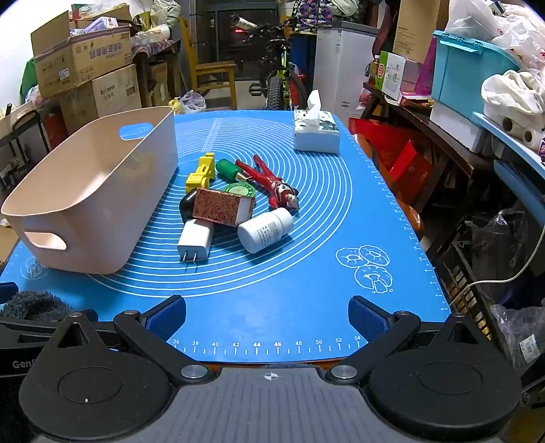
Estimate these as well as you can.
the point at column 227, row 175 observed depth = 0.39 m
farthest of the point at column 130, row 299 and the point at column 244, row 187 = the point at column 244, row 187
the point at column 104, row 290 range from camera = 0.25 m
estimated 3D distance, the point at column 130, row 299 to the point at column 203, row 25 = 2.96 m
viewer distance to the point at column 220, row 122 = 0.59 m
depth at the point at column 203, row 25 = 1.93 m
